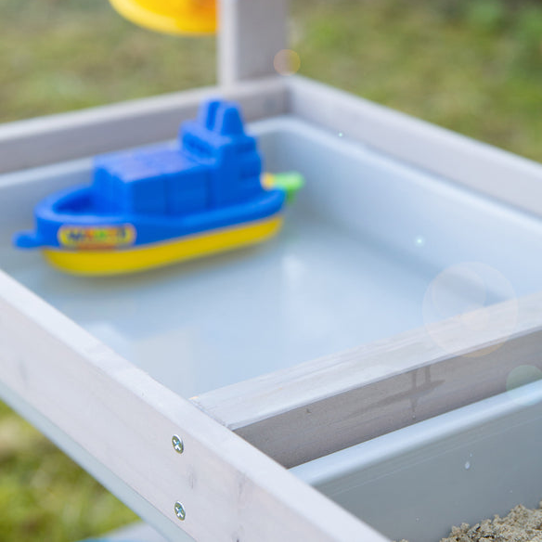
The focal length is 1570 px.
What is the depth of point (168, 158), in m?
0.999
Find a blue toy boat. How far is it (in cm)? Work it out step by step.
Pixel: (165, 200)
Edge pixels: (18, 245), (299, 175)
Size in the image = sqrt((299 - 18)^2 + (245 - 175)^2) = 290 px
True size: about 18.2 cm
Distance = focal length * true size / size in the image = 1570 * 18.2 / 290 = 98.5 cm
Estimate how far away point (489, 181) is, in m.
0.984
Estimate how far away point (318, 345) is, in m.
0.890
